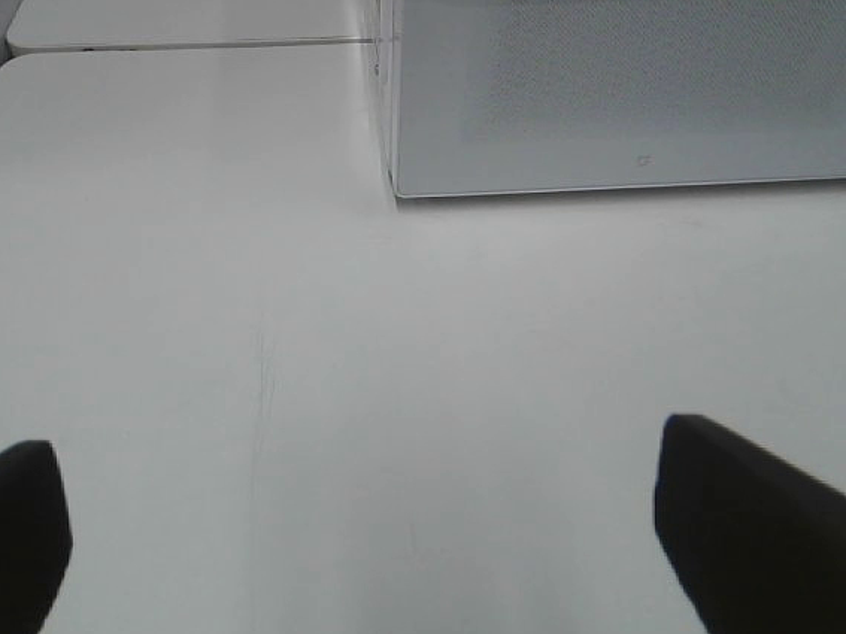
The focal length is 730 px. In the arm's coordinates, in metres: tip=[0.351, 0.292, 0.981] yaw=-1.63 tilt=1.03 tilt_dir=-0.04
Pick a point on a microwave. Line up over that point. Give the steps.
Microwave: at (608, 79)
Spot straight below the gripper: below the picture
Offset right in the picture ≈ 0.162 m
Offset up in the picture ≈ 0.372 m
Picture right, in the arm's axes = (cos(yaw), sin(yaw)) = (cos(-1.63), sin(-1.63)) = (-0.059, -0.998)
Picture up, in the arm's axes = (-sin(yaw), cos(yaw)) = (0.998, -0.059)
Move = offset right × picture right + offset up × picture up = 0.162 × (-0.059, -0.998) + 0.372 × (0.998, -0.059) = (0.362, -0.184) m
Goal = tip + move = (0.351, 0.292) + (0.362, -0.184) = (0.713, 0.108) m
Length of the move = √(0.362² + (-0.184)²) = 0.406 m
Lined up before moving (within 0.02 m)? 0.406 ≥ 0.02, so no
